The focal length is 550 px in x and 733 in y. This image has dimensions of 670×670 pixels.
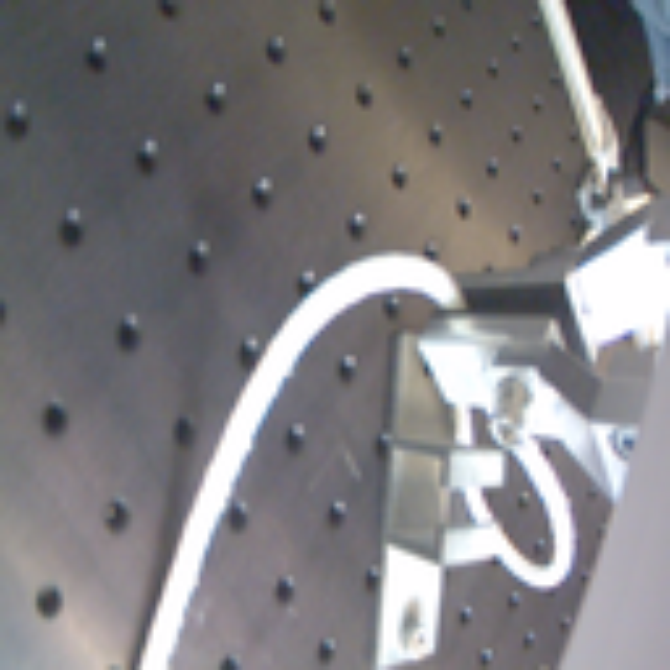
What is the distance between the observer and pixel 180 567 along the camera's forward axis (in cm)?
13.2

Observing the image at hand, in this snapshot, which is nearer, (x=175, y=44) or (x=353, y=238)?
(x=175, y=44)

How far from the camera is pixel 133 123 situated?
0.438 feet

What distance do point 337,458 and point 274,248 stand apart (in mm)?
53

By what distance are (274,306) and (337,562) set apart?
65 mm

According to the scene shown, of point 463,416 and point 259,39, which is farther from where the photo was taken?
point 463,416

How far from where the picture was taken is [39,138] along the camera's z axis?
0.391 feet

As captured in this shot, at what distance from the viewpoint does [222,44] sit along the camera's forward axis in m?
0.148

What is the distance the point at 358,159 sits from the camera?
0.177m

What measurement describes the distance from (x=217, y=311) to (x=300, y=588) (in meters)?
0.068

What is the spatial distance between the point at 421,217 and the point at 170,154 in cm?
9.3

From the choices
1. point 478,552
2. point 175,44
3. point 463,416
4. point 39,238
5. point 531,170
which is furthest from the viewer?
point 531,170

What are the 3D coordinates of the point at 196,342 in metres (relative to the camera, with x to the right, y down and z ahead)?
(-0.036, 0.002, 0.144)

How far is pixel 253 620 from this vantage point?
152mm

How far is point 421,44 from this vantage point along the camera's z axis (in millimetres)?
196

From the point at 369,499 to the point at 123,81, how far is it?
122 millimetres

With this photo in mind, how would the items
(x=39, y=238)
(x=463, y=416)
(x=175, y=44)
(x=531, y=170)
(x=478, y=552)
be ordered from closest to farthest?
(x=39, y=238), (x=175, y=44), (x=478, y=552), (x=463, y=416), (x=531, y=170)

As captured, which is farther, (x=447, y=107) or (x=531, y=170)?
(x=531, y=170)

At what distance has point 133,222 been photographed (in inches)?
5.26

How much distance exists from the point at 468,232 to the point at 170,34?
12.5cm

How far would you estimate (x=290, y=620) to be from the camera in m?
0.160

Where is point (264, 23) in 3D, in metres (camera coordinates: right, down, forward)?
(-0.020, -0.071, 0.157)

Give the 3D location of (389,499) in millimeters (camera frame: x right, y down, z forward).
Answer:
(20, 42, 180)
